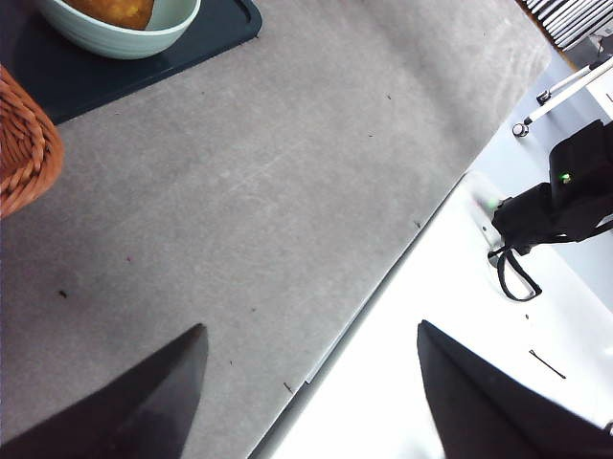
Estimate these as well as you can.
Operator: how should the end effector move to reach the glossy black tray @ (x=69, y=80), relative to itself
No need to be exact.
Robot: About 0.18 m left, 0.06 m up and 0.22 m forward.
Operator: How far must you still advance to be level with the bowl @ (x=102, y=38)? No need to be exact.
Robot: 0.22 m.
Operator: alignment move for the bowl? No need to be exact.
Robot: The move is 0.14 m left and 0.09 m up.
